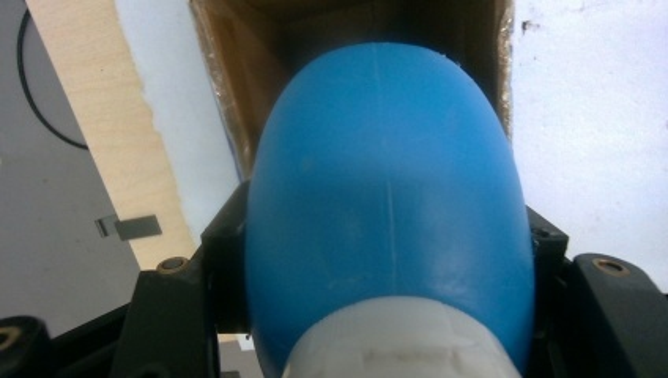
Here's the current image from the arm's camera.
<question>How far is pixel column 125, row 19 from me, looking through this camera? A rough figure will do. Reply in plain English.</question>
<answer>Maybe 11 inches.</answer>
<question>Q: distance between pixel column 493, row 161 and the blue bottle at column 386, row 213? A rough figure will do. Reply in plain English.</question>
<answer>~1 inch</answer>
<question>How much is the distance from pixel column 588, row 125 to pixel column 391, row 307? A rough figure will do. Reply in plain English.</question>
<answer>Estimated: 12 inches.</answer>
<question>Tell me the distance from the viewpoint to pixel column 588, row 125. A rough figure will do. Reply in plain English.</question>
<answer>Its depth is about 11 inches.</answer>
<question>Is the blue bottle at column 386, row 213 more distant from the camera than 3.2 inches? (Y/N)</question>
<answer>N</answer>
